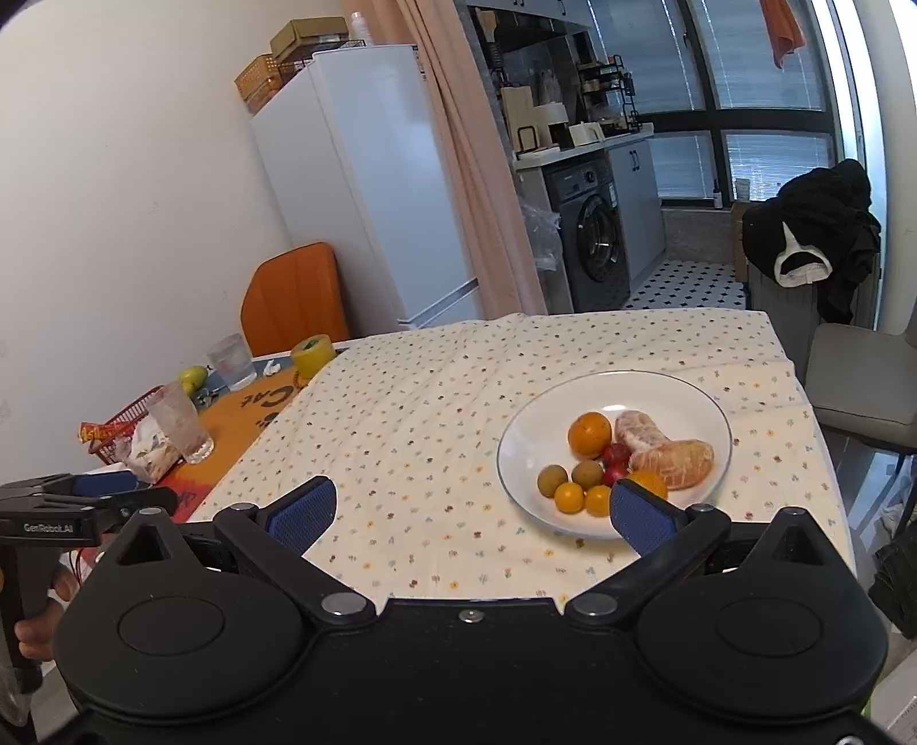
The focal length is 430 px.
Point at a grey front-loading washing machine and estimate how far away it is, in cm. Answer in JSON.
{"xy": [580, 187], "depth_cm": 175.7}
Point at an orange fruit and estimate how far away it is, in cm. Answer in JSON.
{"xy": [590, 433], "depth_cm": 36.6}
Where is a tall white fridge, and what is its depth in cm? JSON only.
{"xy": [348, 148], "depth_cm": 99.6}
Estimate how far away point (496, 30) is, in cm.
136.6
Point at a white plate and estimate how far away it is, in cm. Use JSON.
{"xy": [533, 440], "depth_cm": 39.9}
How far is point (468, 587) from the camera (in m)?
0.304
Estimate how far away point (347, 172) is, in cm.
103.7
